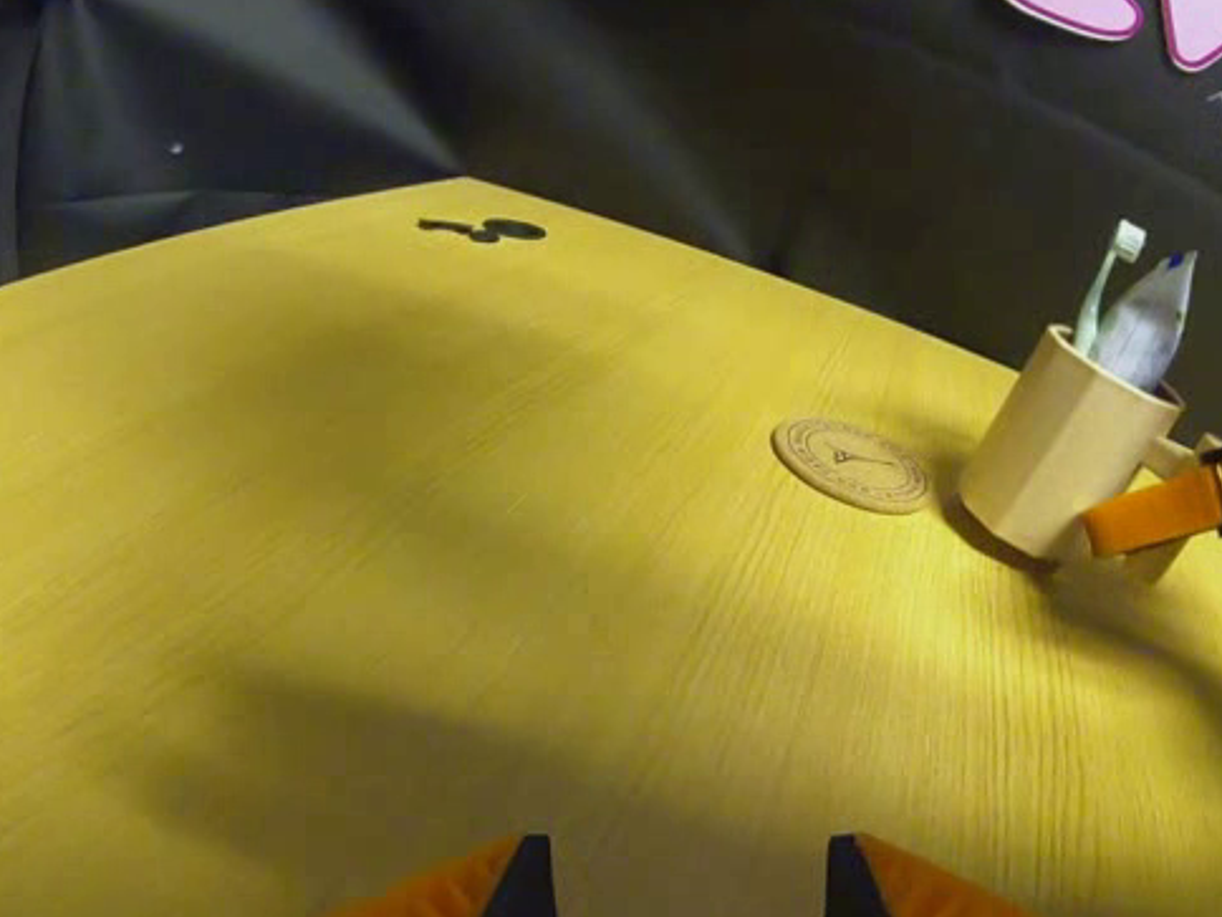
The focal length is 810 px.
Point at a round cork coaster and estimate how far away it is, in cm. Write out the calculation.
Pixel: (854, 466)
Edge pixels: (771, 438), (934, 492)
Size in the image = √((934 − 771)² + (492 − 438)²) = 172 px
Actual size ≈ 9.5 cm
Distance from the camera = focal length × actual size / size in the image = 810 × 9.5 / 172 = 44.7 cm
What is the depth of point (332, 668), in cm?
21.1
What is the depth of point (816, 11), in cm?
54.0
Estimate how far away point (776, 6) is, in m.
0.546
